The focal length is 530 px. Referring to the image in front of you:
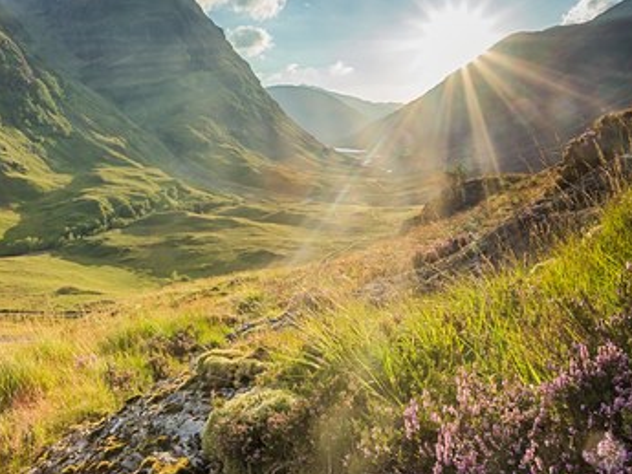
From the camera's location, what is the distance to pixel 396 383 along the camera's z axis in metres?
3.68

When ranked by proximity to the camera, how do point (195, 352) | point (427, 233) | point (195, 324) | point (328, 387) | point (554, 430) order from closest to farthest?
point (554, 430) → point (328, 387) → point (195, 352) → point (195, 324) → point (427, 233)

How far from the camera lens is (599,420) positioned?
8.28 ft

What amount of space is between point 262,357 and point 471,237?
1189cm

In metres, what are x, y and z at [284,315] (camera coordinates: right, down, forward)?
(-0.58, 1.32, 9.14)

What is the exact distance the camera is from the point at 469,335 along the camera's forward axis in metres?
4.02

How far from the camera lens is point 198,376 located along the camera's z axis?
18.0 feet

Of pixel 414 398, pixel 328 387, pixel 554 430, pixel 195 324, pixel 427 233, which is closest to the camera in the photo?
pixel 554 430

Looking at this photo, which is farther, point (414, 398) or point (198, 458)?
point (198, 458)

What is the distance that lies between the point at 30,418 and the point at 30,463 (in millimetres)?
1122

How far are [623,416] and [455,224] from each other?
26429mm

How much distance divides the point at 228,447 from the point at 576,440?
2.28 meters

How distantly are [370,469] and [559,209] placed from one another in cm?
1325

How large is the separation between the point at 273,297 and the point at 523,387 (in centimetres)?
1266

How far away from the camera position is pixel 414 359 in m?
3.93

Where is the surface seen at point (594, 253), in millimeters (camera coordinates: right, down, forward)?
(2306, 120, 5013)

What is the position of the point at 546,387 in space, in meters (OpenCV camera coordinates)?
(1.03, 0.68, 2.73)

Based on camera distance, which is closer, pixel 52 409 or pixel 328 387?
pixel 328 387

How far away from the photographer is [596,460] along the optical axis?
7.35 ft

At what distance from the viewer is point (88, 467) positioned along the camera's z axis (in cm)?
445

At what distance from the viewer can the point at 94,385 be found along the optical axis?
6.62 meters

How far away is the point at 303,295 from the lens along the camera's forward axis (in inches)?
345

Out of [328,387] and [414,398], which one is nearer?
[414,398]
